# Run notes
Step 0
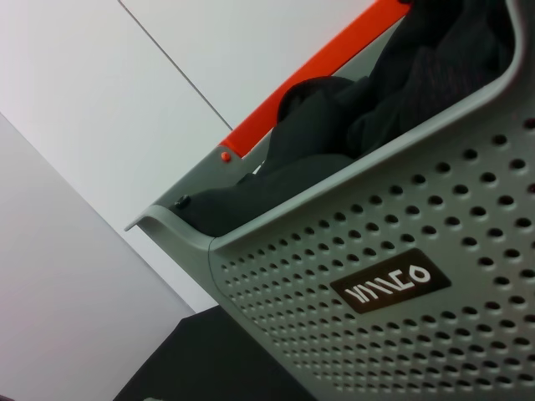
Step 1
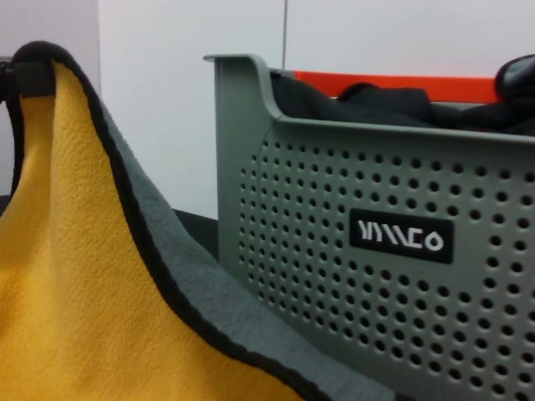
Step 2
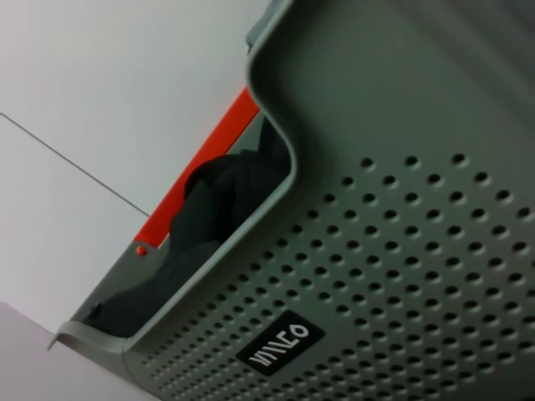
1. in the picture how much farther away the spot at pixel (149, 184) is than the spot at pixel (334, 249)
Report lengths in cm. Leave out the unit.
38.6
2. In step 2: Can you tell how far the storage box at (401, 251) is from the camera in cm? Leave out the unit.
19.3
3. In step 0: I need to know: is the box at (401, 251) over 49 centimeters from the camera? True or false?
False
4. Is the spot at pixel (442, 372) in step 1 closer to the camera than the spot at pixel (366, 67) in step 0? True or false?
True
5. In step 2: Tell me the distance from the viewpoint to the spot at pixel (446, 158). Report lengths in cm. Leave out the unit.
16.7
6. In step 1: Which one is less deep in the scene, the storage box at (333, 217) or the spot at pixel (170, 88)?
storage box at (333, 217)
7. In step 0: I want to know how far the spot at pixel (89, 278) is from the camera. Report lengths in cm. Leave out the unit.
81.6
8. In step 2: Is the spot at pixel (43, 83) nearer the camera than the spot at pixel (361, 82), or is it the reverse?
spot at pixel (361, 82)
